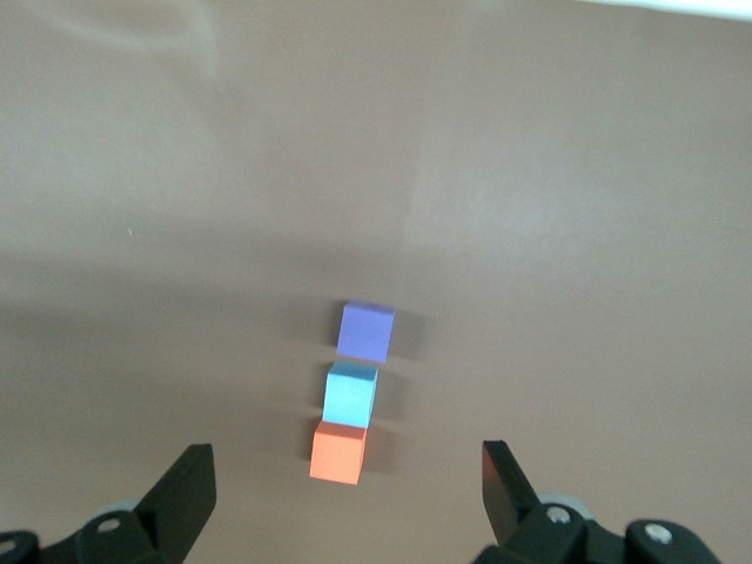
(1) How far is the orange block near (337, 443) in front of your fingers, counting only the gripper's forward direction? Use centimetres.
Solution: 39.1cm
(2) What lateral offset do the fingertips have to make up to be aligned with the orange block near (337, 443)? Use centimetres.
Solution: left: 3.8cm
(3) Along the viewing direction, how far away is the sky-blue block near (350, 382)? Use centimetres.
Solution: 57.0cm
(4) In the approach direction, what's the distance between the fingertips and the blue block near (367, 322)? Use centimetres.
Solution: 38.4cm
